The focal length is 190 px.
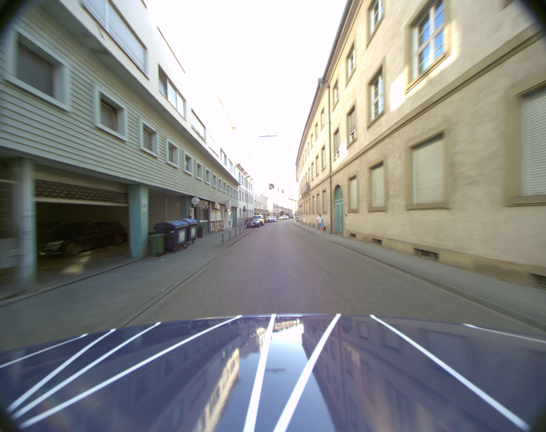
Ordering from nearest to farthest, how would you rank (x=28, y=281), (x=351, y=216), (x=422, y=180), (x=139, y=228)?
1. (x=28, y=281)
2. (x=422, y=180)
3. (x=139, y=228)
4. (x=351, y=216)

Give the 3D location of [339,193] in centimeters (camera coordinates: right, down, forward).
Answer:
(505, -187, 1491)

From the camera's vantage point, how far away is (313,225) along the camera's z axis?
24.6 meters

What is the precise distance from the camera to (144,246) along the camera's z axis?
8.04 m

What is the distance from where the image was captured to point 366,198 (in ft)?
32.9

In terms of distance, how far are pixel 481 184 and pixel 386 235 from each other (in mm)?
4015

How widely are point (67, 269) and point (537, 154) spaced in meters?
13.3

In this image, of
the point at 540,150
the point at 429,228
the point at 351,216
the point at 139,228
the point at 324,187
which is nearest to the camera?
the point at 540,150

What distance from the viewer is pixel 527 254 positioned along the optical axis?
3.72 metres

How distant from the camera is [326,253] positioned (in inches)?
340

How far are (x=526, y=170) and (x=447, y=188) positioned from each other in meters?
1.49

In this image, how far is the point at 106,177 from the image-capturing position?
5.89m

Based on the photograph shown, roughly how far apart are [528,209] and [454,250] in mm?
1819

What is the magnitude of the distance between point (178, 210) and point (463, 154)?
13435mm

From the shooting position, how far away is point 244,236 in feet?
52.5

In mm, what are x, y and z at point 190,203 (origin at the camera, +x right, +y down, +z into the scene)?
(-5504, -956, 12632)

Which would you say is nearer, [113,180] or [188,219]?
[113,180]

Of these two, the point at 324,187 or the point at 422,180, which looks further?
the point at 324,187

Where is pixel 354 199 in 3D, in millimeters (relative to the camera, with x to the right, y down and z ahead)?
(5029, -1170, 11928)

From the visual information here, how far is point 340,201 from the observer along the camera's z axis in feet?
47.9

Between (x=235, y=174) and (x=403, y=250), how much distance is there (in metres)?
25.4

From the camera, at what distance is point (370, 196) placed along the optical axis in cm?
960

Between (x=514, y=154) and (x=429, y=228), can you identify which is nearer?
(x=514, y=154)
